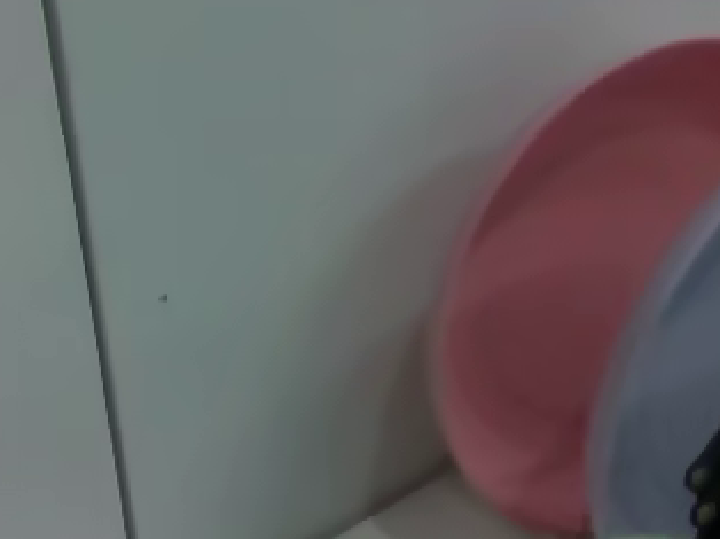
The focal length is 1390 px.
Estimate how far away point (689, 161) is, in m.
0.545
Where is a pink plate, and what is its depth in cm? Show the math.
Location: (562, 244)
Edge pixels: (471, 478), (715, 39)
Apparent size = sqrt((715 - 471)**2 + (478 - 39)**2) = 502 px
Physical size ~ 18.1 cm
Depth = focal length * physical size / apparent size = 1390 * 18.1 / 502 = 50.1 cm
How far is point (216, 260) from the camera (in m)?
0.485
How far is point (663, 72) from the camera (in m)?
0.507
